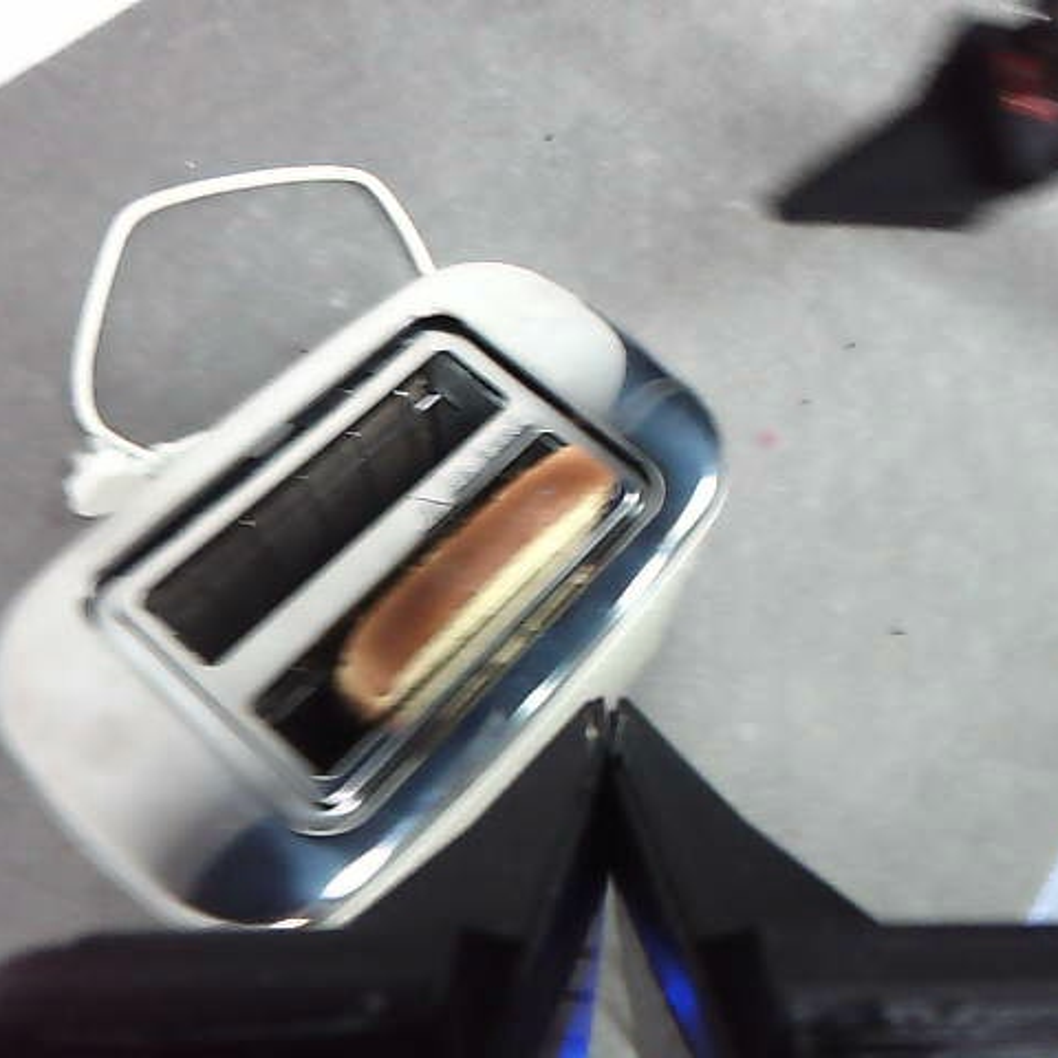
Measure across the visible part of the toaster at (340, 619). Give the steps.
Physical span ≈ 24.9 cm
Edges: (78, 843), (649, 357)
Apparent span = √((649 - 78)² + (843 - 357)²) = 750 px
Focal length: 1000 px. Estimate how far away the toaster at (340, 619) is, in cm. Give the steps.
Depth = focal length × physical span / apparent span = 1000 × 24.9 / 750 = 33.2 cm
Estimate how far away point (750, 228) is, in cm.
65.8
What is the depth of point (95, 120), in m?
0.650
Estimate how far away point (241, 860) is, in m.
0.296
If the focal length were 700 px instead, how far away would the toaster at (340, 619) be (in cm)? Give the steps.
Depth = focal length × physical span / apparent span = 700 × 24.9 / 750 = 23.2 cm
